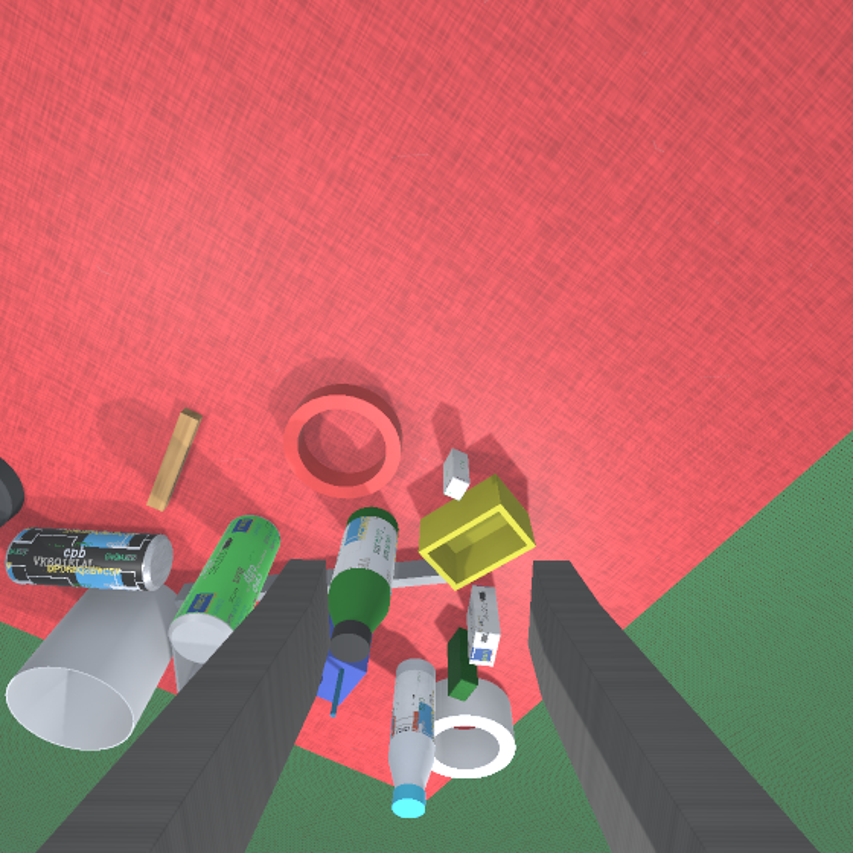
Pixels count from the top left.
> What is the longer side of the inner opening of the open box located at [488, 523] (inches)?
3
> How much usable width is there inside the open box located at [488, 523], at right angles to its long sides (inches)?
2
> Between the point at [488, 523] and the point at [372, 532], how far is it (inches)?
4
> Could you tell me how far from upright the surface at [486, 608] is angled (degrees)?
0
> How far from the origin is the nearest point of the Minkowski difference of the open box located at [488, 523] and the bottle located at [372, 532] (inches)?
1
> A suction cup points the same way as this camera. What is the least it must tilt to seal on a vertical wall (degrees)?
64
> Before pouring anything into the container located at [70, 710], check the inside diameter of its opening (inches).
4
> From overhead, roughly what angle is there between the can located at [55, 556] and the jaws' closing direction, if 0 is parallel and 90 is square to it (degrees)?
3
